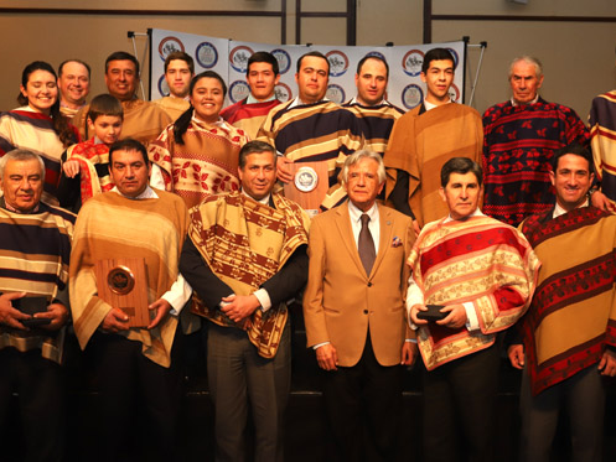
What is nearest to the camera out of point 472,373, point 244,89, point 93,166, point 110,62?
point 472,373

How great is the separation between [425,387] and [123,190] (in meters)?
1.54

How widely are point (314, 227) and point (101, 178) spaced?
1.15 meters

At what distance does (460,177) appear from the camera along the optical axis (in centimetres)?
287

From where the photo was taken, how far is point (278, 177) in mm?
3699

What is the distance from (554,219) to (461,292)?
0.53m

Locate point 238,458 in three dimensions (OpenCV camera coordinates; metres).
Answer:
(-0.28, 0.94, 2.92)

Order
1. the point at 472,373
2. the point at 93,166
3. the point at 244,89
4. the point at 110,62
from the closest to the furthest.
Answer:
the point at 472,373 → the point at 93,166 → the point at 110,62 → the point at 244,89

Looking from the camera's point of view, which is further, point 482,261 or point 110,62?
point 110,62

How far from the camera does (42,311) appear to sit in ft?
9.88

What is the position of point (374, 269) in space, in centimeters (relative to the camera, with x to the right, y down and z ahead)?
(29, 16, 300)

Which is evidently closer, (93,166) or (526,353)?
(526,353)

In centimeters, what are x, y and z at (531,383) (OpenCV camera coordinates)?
(91, 62, 284)

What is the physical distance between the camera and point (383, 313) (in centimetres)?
297

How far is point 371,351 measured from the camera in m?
2.98

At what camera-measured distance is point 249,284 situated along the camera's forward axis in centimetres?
297

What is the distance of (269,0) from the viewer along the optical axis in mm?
6057

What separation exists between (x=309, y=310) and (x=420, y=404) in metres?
0.86

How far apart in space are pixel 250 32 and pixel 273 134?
245cm

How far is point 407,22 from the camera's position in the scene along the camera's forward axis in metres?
6.02

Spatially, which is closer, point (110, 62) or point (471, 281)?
point (471, 281)

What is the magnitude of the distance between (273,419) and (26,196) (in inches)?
55.7

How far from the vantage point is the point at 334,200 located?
145 inches
